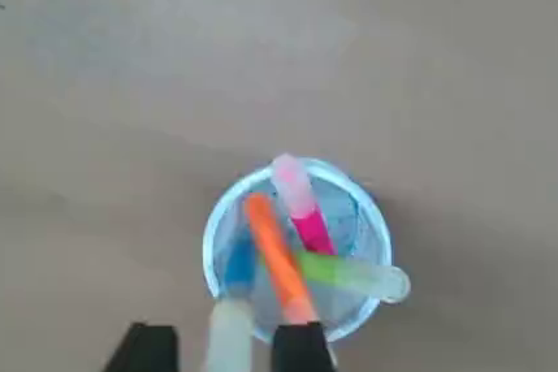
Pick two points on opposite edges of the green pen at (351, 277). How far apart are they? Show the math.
Physical span ≈ 1.5 cm
Opposite edges: (349, 291), (355, 259)
Apparent span = √((355 - 349)² + (291 - 259)²) = 33 px
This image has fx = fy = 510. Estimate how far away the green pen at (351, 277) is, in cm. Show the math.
Depth = focal length × physical span / apparent span = 510 × 1.5 / 33 = 23.2 cm
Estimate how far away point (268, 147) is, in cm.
32.9
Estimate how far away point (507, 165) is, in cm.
31.3
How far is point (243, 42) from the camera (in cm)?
32.2
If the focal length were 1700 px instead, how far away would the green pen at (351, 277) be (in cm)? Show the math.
Depth = focal length × physical span / apparent span = 1700 × 1.5 / 33 = 77.3 cm
